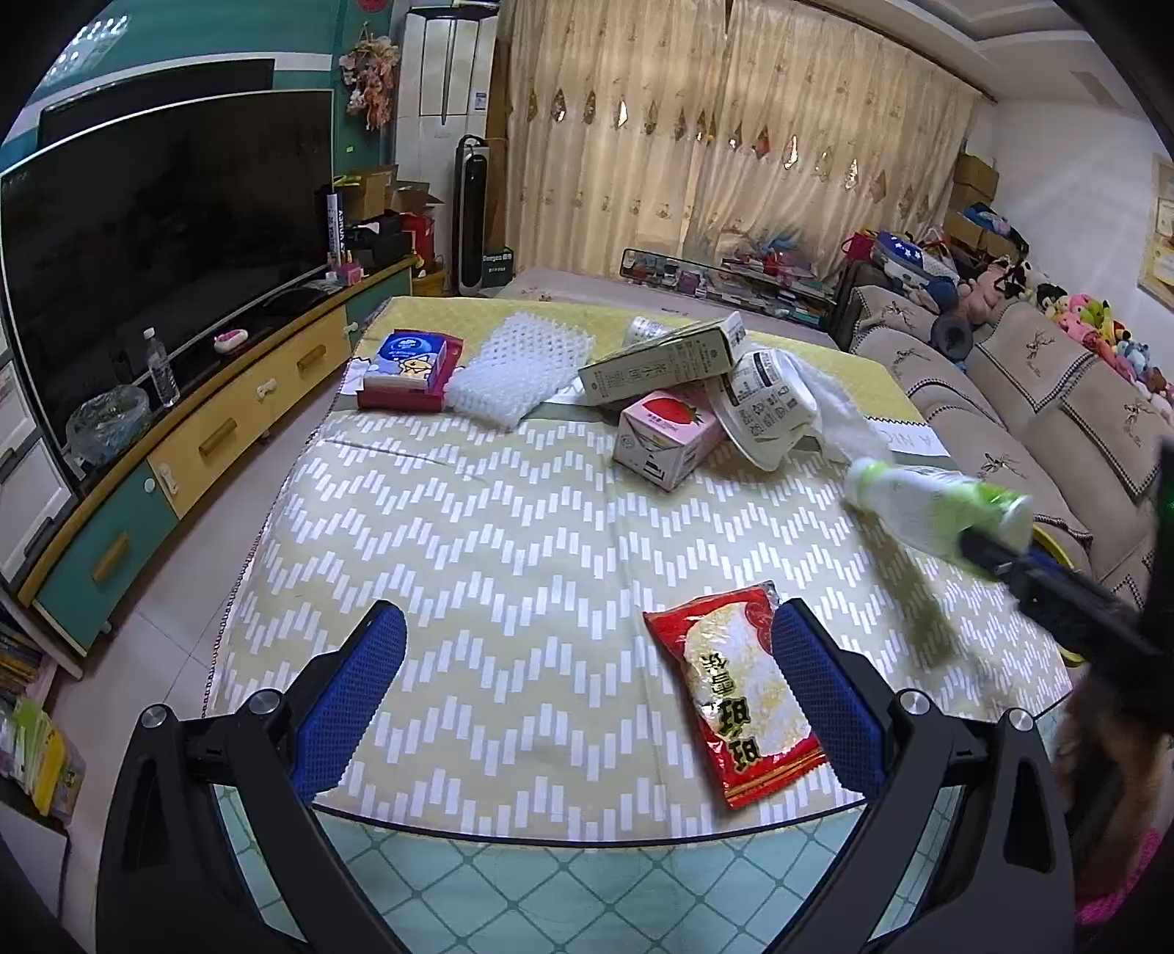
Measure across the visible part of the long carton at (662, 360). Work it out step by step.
True span: about 3.8 cm
Edge pixels: (657, 337), (670, 388)
Span in pixels = sqrt((670 - 657)^2 + (388 - 337)^2) = 53 px
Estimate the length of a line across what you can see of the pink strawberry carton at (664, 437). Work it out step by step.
True span: about 6.1 cm
Edge pixels: (641, 476), (686, 402)
Span in pixels = sqrt((686 - 641)^2 + (476 - 402)^2) = 87 px
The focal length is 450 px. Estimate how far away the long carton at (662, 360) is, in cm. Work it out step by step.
Depth = focal length * true span / span in pixels = 450 * 3.8 / 53 = 32.3 cm
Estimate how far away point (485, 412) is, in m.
0.33
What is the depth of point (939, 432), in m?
1.20
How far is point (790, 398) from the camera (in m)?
0.29
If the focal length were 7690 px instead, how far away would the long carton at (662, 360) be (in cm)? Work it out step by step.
Depth = focal length * true span / span in pixels = 7690 * 3.8 / 53 = 551.4 cm
